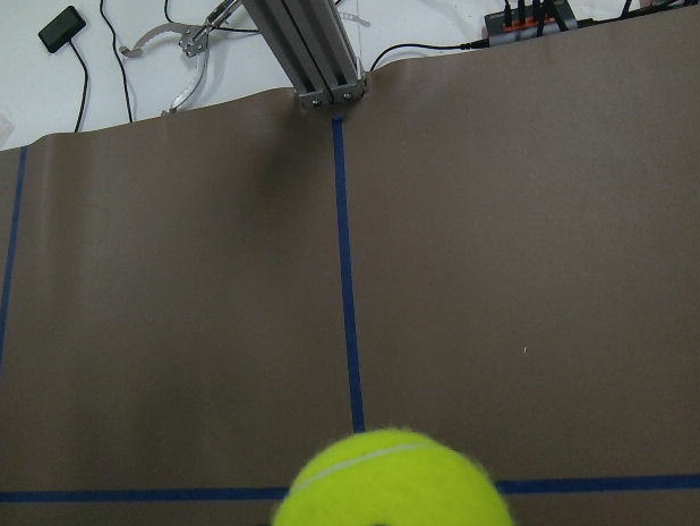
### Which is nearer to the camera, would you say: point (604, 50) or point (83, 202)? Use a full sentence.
Out of point (604, 50) and point (83, 202), closest to the camera is point (604, 50).

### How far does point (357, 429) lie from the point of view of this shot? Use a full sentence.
From the viewpoint of this photo, point (357, 429) is 45.0 cm away.

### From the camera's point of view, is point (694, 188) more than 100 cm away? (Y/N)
N

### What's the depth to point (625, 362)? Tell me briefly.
In camera coordinates, point (625, 362) has a depth of 40.9 cm.

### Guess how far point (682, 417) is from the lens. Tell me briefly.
Judging by eye, point (682, 417) is 39.0 cm from the camera.

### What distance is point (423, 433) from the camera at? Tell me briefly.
The camera's distance to point (423, 433) comes out to 43.5 cm.

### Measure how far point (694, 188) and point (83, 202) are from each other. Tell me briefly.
Between point (694, 188) and point (83, 202), the distance is 60.5 cm.

